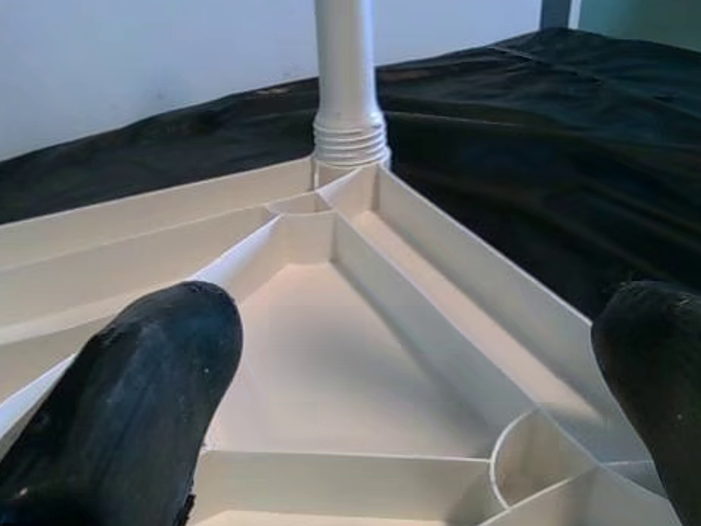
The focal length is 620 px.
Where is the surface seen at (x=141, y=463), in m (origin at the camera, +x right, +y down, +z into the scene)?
(-0.023, 0.022, 0.068)

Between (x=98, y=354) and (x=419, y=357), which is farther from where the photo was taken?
(x=419, y=357)

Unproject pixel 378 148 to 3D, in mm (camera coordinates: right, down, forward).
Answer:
(19, -74, 404)

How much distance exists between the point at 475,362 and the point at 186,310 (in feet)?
0.560

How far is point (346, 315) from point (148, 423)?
0.767 ft

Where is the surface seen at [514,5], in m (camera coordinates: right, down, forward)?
(0.230, -0.360, 0.859)

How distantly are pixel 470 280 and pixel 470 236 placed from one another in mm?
23

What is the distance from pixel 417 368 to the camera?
26.2cm

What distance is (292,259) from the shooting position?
13.65 inches

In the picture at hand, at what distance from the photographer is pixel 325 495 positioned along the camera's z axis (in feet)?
0.653

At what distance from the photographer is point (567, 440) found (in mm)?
197

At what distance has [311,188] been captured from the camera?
0.403m

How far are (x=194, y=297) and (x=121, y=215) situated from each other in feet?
0.903

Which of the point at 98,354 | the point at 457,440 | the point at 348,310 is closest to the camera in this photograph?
the point at 98,354

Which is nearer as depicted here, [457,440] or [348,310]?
[457,440]

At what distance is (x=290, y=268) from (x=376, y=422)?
0.427 feet

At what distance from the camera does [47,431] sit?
0.061m

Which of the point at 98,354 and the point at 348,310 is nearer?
the point at 98,354

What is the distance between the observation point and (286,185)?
15.44 inches

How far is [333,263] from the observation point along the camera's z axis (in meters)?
0.343

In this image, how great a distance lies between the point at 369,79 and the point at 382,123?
30mm

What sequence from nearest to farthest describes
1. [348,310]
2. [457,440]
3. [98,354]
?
[98,354], [457,440], [348,310]

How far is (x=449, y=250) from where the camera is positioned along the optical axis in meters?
0.324
